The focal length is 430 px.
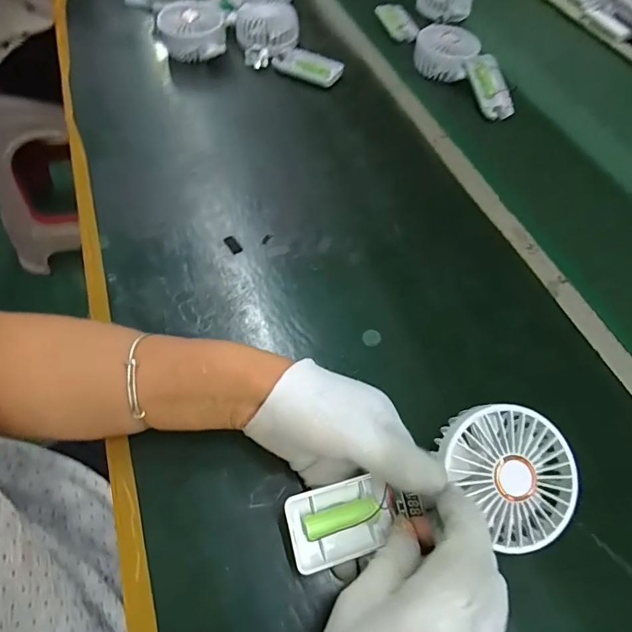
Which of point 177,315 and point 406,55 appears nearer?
point 177,315

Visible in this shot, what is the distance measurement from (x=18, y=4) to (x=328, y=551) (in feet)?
3.316

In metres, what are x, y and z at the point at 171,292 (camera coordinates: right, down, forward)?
(-0.132, -0.022, 0.396)

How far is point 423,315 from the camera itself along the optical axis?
0.390m

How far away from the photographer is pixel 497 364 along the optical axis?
365 mm

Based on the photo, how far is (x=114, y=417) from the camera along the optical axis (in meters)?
0.301

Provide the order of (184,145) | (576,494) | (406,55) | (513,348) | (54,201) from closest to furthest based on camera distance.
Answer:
(576,494)
(513,348)
(184,145)
(406,55)
(54,201)

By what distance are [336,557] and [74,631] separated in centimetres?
17.3

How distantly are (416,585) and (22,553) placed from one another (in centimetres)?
21.8

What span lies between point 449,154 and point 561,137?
149mm

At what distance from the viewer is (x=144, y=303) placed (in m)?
0.393

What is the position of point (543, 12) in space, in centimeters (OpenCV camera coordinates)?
(43.2, -57.5, 81.8)

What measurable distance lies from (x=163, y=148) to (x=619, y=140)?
2.208 feet

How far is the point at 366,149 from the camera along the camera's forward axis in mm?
497

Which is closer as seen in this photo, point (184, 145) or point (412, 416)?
point (412, 416)

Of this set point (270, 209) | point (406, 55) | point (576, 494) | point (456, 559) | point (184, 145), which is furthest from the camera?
point (406, 55)

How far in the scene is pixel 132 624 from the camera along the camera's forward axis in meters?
0.277

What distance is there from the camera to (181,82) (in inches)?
22.78

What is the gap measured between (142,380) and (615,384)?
378 millimetres

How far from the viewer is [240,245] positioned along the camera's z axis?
432mm

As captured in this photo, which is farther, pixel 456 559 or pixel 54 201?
pixel 54 201

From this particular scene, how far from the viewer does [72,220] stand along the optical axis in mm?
1154

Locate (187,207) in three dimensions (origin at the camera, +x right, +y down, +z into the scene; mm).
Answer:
(-135, -113, 452)
